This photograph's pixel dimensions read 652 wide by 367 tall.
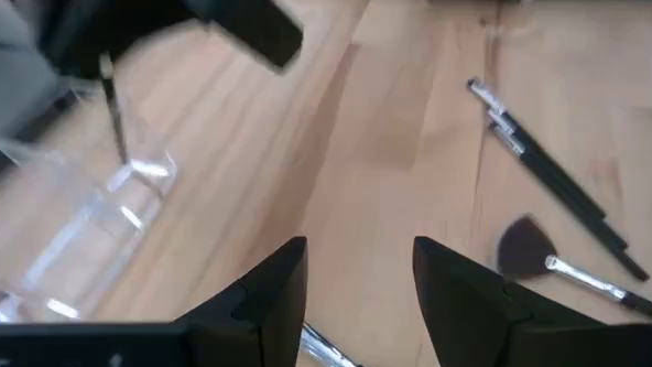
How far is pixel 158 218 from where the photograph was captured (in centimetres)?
26.7

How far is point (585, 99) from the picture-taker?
11.19 inches

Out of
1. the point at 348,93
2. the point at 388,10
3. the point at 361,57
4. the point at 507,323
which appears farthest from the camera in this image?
the point at 388,10

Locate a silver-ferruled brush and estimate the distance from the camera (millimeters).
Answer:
[333,356], 192 millimeters

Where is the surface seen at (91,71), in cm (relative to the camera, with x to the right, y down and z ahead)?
(-12.0, -5.8, 18.4)

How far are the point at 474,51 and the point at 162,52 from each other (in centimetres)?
32.8

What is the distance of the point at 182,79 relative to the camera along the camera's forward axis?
0.36 m

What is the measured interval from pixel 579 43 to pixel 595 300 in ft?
0.81

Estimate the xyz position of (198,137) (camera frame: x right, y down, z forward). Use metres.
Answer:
(-0.111, -0.040, 0.313)

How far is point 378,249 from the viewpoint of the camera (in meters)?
0.23

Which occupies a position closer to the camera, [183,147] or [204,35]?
[183,147]

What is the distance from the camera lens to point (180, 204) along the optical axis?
27.2 centimetres

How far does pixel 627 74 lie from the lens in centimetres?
29.5

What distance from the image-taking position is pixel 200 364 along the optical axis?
0.125 ft

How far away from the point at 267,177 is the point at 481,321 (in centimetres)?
22.6

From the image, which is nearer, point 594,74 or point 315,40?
point 594,74

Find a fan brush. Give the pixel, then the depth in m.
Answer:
[522,248], 0.218 m

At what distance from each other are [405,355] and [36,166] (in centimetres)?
34.2

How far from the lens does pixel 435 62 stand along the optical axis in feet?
1.09
